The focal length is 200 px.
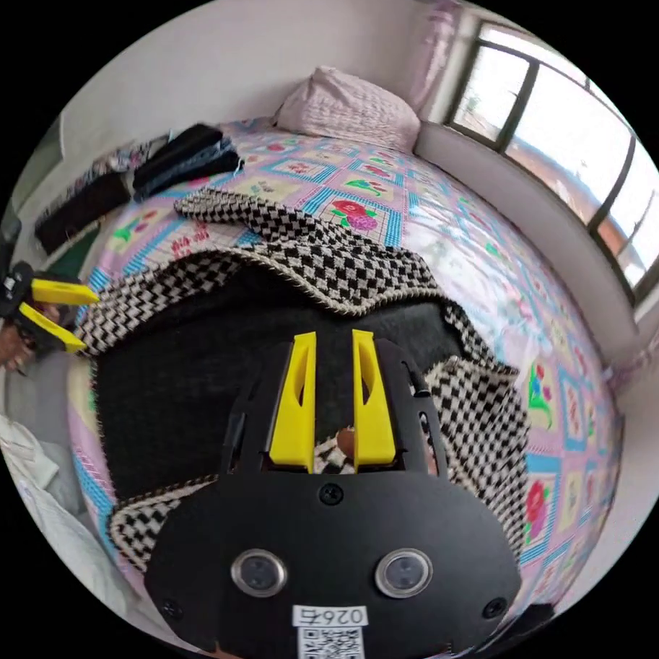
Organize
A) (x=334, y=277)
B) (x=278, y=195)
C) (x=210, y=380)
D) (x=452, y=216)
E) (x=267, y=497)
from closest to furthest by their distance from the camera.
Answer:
(x=267, y=497), (x=210, y=380), (x=334, y=277), (x=278, y=195), (x=452, y=216)

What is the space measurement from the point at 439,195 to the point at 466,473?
110.7 cm

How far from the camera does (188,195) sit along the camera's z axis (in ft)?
1.382

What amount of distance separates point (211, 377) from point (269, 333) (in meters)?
0.086

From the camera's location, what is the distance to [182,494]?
13.0 cm

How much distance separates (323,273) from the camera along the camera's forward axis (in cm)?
27.2

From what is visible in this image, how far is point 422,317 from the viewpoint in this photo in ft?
1.035

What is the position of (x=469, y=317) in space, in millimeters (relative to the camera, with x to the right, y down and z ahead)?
(287, -27, 359)

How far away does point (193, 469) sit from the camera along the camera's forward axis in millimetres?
150

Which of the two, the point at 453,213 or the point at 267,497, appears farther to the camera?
the point at 453,213

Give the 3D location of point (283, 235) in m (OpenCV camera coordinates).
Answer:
(-0.085, -0.172, 0.347)

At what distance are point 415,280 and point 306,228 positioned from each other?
0.712 feet

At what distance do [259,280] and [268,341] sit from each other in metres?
0.081

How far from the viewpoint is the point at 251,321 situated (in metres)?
0.246

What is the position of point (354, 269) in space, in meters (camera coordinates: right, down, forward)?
(0.035, -0.088, 0.289)

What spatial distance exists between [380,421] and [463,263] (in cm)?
57.1

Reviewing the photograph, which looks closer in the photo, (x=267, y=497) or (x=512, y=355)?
(x=267, y=497)

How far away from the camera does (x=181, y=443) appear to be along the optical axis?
0.161 m

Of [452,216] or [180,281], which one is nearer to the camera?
[180,281]

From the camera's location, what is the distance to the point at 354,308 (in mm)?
282

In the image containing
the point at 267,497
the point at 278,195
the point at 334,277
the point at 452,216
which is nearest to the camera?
the point at 267,497

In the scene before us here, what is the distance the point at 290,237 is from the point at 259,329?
0.196 m

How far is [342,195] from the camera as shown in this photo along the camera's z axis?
20.70 inches
